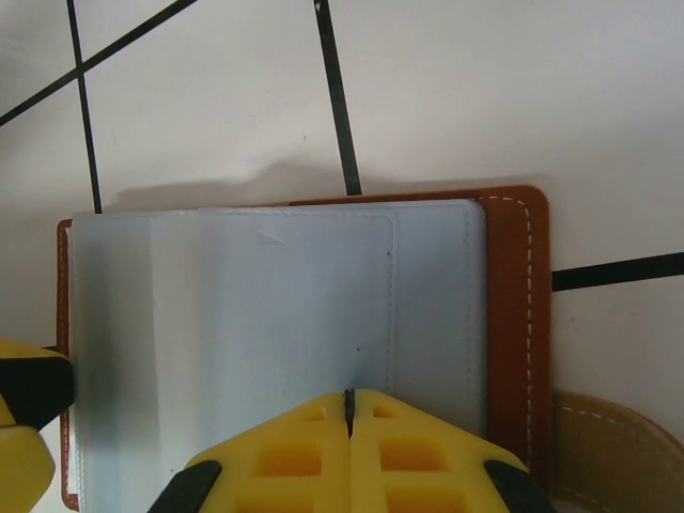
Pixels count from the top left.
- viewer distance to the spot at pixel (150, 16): 5.3 inches.
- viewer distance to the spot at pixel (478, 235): 3.3 inches.
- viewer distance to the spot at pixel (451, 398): 3.4 inches.
